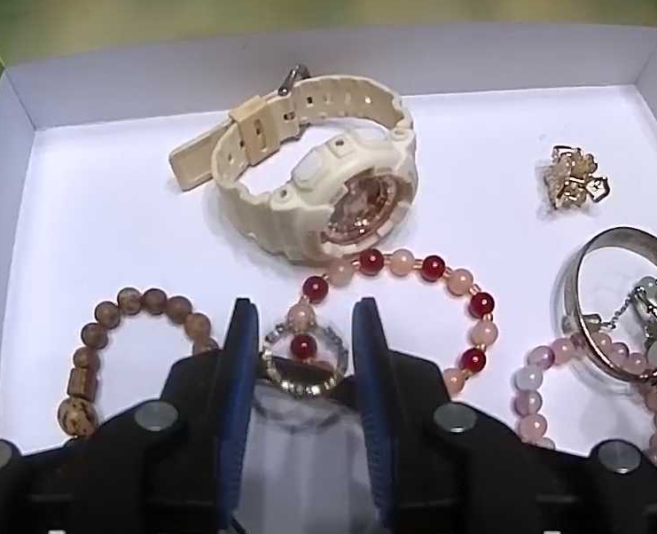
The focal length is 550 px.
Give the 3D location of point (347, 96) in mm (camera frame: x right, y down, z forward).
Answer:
(7, -59, 182)

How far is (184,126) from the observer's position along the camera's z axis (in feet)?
0.637

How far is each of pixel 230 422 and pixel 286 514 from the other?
0.069 m

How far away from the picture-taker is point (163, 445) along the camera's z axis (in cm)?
7.8

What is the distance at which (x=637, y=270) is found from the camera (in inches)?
7.00

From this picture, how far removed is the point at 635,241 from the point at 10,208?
0.738ft

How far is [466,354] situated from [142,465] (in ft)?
0.366

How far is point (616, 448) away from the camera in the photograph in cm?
7.4

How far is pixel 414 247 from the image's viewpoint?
0.179 meters

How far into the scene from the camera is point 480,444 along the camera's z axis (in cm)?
7.8

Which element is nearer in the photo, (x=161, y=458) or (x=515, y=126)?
(x=161, y=458)

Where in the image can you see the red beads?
(389,314)

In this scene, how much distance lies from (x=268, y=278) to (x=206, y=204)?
0.035 meters

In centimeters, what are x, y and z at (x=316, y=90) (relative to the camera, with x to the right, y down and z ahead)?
(-0.4, -6.1, 18.2)

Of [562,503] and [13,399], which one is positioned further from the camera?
[13,399]

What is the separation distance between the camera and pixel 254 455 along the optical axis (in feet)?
0.484

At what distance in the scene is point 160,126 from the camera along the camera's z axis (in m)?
0.193

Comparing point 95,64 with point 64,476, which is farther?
point 95,64
